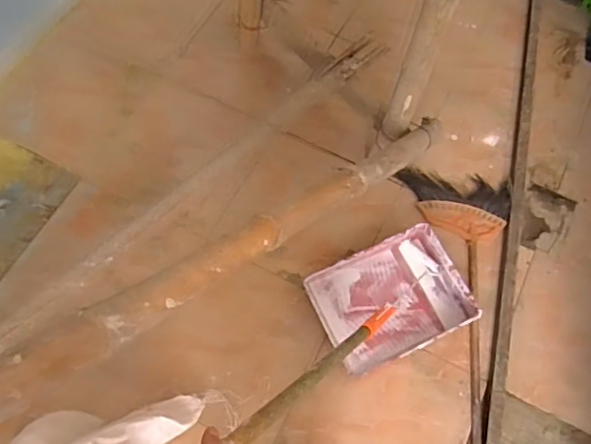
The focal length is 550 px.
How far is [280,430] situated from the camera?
127.2 cm

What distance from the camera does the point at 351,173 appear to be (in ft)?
3.54

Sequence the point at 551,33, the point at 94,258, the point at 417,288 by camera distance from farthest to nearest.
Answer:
the point at 551,33 → the point at 417,288 → the point at 94,258

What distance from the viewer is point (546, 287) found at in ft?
4.71

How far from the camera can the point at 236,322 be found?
1449mm

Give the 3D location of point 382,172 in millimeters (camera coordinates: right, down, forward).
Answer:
(185, -105, 1167)

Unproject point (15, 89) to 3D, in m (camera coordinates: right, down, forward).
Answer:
(-0.849, -0.403, 1.676)

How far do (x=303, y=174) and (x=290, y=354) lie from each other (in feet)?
1.68

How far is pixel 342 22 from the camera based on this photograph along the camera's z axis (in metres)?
1.81

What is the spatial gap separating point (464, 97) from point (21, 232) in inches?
53.19

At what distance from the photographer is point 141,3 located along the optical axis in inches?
71.44

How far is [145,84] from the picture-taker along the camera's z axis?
171.4 cm

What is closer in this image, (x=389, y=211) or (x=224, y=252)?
(x=224, y=252)

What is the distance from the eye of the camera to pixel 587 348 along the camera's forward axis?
1.39m

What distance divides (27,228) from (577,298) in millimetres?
1494

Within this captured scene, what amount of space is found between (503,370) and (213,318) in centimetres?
74.3

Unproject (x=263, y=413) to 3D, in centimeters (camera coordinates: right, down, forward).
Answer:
(-3.9, 23.1, 66.4)

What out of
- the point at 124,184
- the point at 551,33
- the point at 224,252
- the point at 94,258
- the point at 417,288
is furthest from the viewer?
the point at 551,33

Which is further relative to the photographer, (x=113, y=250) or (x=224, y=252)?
(x=113, y=250)

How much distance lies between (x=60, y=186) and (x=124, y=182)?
0.570ft

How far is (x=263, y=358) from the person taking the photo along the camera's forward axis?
1.43 metres

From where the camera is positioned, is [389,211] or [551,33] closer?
[389,211]

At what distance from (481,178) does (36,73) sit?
1.37 metres
